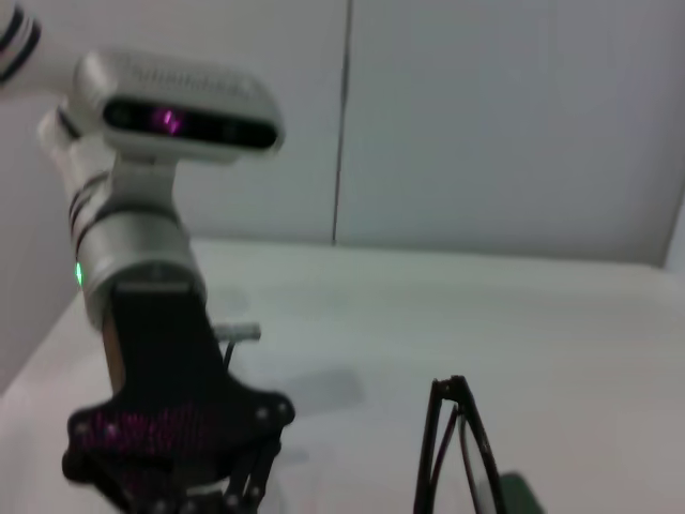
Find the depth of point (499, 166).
Roughly 735 millimetres.
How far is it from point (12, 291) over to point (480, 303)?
Roughly 516 millimetres.
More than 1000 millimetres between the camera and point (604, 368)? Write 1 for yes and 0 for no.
0
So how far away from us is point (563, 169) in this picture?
Roughly 746 millimetres.
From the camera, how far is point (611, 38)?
Roughly 682 millimetres.
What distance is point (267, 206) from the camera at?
Roughly 727 millimetres.
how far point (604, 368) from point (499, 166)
Roughly 268 millimetres.
